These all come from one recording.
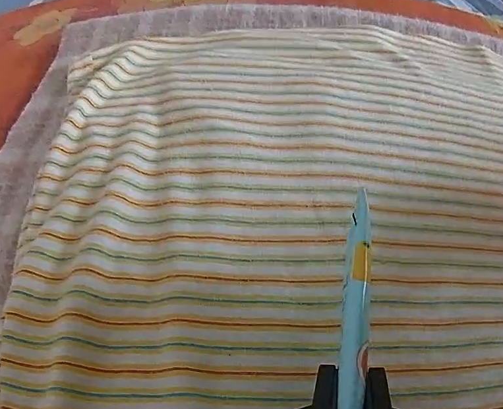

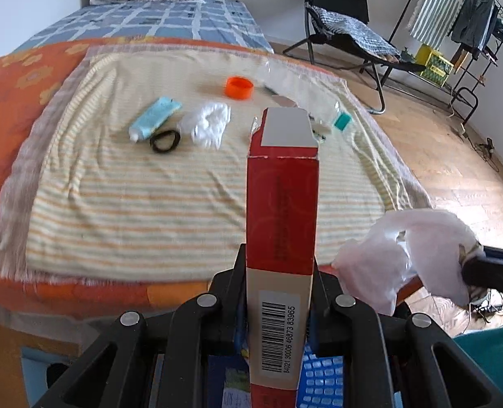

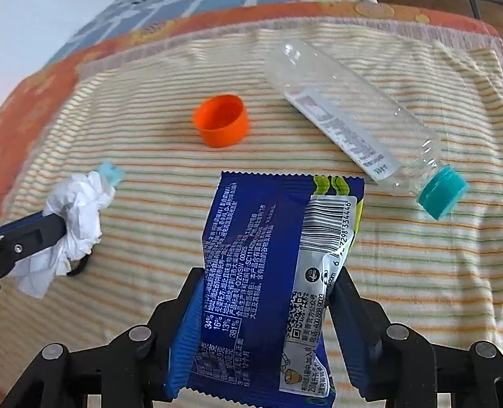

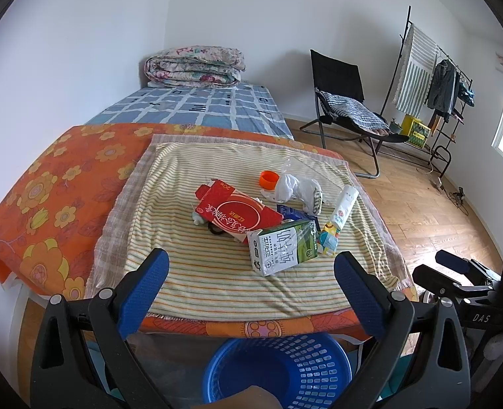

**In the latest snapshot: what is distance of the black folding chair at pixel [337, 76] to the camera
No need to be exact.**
139 centimetres

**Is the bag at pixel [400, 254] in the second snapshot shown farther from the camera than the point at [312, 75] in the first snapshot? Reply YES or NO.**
NO

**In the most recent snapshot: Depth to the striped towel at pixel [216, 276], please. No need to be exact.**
30 centimetres

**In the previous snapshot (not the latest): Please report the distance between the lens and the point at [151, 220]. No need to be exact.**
24 centimetres

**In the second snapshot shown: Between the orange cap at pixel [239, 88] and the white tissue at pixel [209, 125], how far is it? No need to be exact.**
14 centimetres

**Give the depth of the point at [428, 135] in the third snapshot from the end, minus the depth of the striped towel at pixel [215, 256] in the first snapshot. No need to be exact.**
120 centimetres

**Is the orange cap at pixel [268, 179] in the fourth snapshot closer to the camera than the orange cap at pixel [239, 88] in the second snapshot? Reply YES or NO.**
NO

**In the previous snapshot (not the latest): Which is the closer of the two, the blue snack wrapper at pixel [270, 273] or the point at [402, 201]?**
The blue snack wrapper at pixel [270, 273]

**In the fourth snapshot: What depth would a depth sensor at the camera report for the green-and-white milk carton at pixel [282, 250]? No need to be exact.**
30 centimetres

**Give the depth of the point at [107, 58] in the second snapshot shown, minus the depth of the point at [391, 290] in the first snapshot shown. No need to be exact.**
23 centimetres

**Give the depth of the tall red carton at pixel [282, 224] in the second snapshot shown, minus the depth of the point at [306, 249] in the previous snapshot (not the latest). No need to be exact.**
-3 centimetres

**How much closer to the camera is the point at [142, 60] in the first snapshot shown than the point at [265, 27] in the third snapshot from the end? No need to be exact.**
132 centimetres

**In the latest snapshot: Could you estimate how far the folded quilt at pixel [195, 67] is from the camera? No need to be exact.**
116 centimetres

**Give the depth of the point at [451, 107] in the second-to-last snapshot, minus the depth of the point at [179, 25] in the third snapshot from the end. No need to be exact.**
-48 centimetres

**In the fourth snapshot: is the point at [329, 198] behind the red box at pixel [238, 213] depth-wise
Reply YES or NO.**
YES

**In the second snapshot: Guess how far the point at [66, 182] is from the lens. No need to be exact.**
22 centimetres

